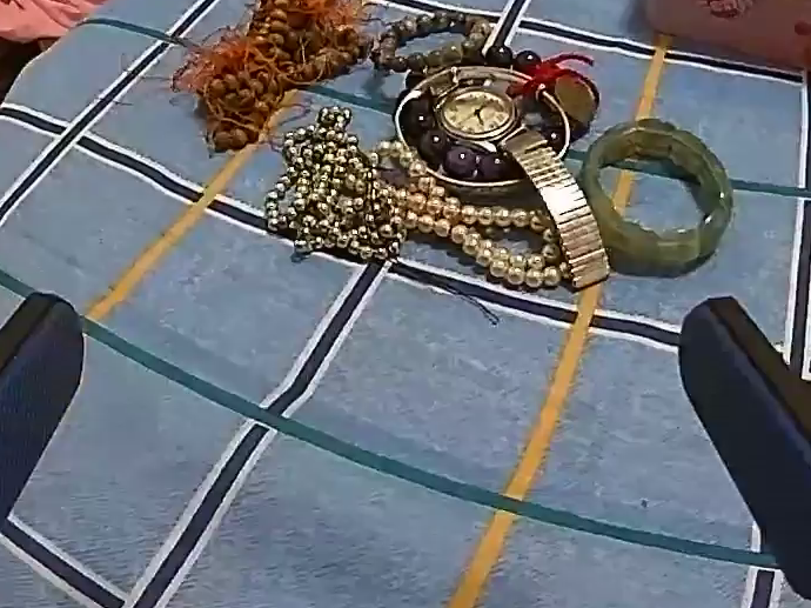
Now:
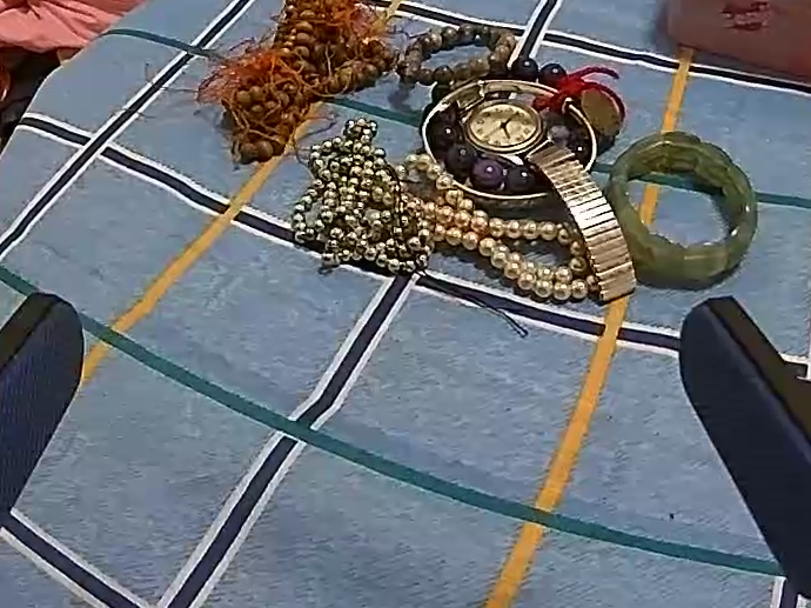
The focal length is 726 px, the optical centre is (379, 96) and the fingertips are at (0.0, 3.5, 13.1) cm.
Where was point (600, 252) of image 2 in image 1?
[572, 238]
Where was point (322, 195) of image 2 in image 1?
[295, 183]
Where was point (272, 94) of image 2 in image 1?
[246, 82]
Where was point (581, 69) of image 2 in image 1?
[556, 56]
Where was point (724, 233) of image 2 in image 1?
[699, 220]
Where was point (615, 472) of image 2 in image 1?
[589, 459]
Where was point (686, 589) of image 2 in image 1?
[661, 578]
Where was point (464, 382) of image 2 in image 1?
[437, 369]
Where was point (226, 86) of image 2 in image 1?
[200, 74]
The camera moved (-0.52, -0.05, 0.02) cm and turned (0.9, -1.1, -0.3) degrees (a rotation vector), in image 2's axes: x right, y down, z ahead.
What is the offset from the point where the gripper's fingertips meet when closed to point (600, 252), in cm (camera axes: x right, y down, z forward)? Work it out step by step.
Match in image 1: (572, 238)
Lens distortion: too large to triangulate
Depth by eye ≈ 24.5 cm
Right of the camera ≈ 7.8 cm
Down from the camera ≈ 5.5 cm
From the fingertips = (right, down, depth) - fingertips = (7.8, 5.5, 24.5) - (0.0, 3.5, 13.1) = (7.8, 2.0, 11.4) cm
Between the fingers? no
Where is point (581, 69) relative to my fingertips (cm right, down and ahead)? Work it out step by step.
Match in image 1: (556, 56)
Lens distortion: too large to triangulate
Depth by eye ≈ 32.0 cm
Right of the camera ≈ 9.1 cm
Down from the camera ≈ -1.2 cm
From the fingertips = (right, down, depth) - fingertips = (9.1, -1.2, 32.0) - (0.0, 3.5, 13.1) = (9.1, -4.7, 18.9) cm
Between the fingers? no
